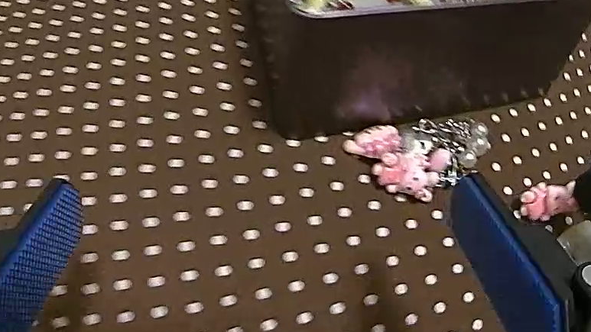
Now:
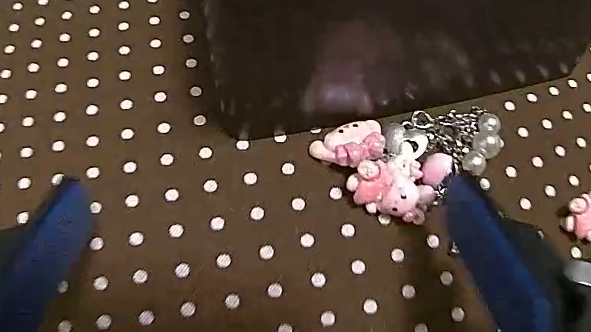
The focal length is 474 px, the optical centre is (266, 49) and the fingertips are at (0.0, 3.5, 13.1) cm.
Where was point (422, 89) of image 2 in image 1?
[428, 104]
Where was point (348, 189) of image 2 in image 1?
[374, 174]
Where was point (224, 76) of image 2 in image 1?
[286, 91]
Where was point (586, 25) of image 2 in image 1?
[557, 58]
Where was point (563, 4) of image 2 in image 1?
[539, 42]
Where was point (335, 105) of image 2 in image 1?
[362, 115]
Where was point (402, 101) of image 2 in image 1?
[412, 112]
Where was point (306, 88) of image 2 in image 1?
[341, 101]
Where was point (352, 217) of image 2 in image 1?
[376, 195]
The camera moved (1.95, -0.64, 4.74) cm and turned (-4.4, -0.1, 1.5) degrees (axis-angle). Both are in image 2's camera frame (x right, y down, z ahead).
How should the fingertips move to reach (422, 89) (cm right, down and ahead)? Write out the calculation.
Match in image 1: (428, 104)
Lens distortion: small
With the camera's turn undone = (428, 104) rotated by (4.4, 0.1, -1.5) degrees = (429, 63)
Parallax in y = 63 - 89 = -26 px
Pixels from centre = 63 - 49 = 14 px
Depth = (focal length · move down - pixels from centre · move ahead) / parallax = (474 · (-0.64) - 14 · 4.74) / (-26) = (-303.36 - 66.36) / (-26) = -369.72 / (-26) = 14.2 cm
Right of the camera ≈ 4.9 cm
Down from the camera ≈ 1.3 cm
Offset = (right, down, depth) - fingertips = (4.9, 1.3, 14.2) - (0.0, 3.5, 13.1) = (4.9, -2.2, 1.1) cm
Is that point where the fingertips would close? no
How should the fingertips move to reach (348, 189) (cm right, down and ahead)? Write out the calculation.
Match in image 1: (374, 174)
Lens distortion: small
With the camera's turn undone = (374, 174) rotated by (4.4, 0.1, -1.5) degrees = (376, 133)
Parallax in y = 133 - 189 = -56 px
Pixels from centre = 133 - 49 = 84 px
Depth = (focal length · move down - pixels from centre · move ahead) / parallax = (474 · (-0.64) - 84 · 4.74) / (-56) = (-303.36 - 398.16) / (-56) = -701.52 / (-56) = 12.5 cm
Right of the camera ≈ 2.2 cm
Down from the camera ≈ 3.9 cm
Offset = (right, down, depth) - fingertips = (2.2, 3.9, 12.5) - (0.0, 3.5, 13.1) = (2.2, 0.4, -0.6) cm
Is that point where the fingertips would close? maybe
